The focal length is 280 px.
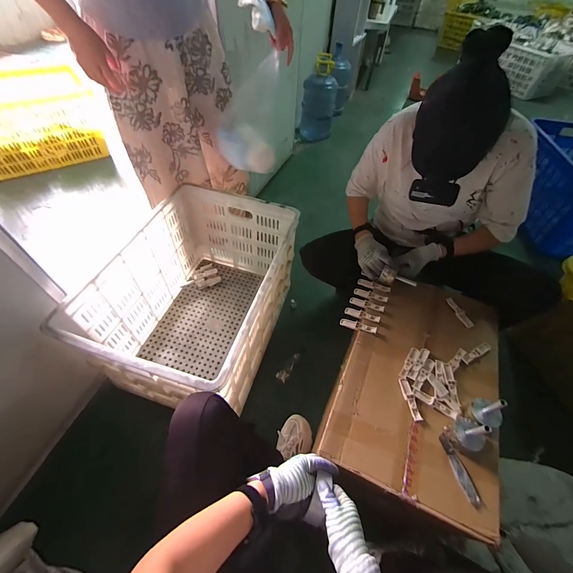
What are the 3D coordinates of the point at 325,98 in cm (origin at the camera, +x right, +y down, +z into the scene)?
(27.8, -133.7, 198.9)

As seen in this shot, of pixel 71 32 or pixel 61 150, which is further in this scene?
pixel 61 150

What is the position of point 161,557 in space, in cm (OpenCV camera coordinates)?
(-15.3, 33.4, 34.4)

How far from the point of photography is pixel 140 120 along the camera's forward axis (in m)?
0.833

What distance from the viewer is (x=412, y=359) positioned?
28.24 inches

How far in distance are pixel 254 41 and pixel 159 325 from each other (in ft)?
4.110

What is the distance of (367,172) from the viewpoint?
3.058ft

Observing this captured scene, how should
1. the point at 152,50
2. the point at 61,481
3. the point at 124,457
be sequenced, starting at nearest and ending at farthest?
the point at 152,50
the point at 61,481
the point at 124,457

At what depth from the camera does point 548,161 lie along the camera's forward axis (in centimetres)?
152.8

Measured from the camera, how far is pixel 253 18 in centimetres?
81.0

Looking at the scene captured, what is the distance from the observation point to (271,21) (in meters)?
0.800

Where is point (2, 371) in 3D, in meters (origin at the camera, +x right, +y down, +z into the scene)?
(-0.746, 0.224, 0.736)

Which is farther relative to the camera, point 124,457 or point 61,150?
point 61,150

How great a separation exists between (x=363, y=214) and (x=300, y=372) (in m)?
0.620

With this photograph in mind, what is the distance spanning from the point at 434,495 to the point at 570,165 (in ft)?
5.782

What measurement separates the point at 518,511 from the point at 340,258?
82.1cm

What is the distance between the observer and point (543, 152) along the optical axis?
155.3 cm

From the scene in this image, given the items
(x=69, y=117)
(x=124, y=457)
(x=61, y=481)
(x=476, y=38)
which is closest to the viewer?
(x=476, y=38)

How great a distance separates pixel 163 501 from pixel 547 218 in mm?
2095

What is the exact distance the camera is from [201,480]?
0.478 m

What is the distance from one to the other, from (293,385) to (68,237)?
64.92 inches

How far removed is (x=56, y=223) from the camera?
165.6 cm

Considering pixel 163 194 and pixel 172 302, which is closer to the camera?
pixel 163 194
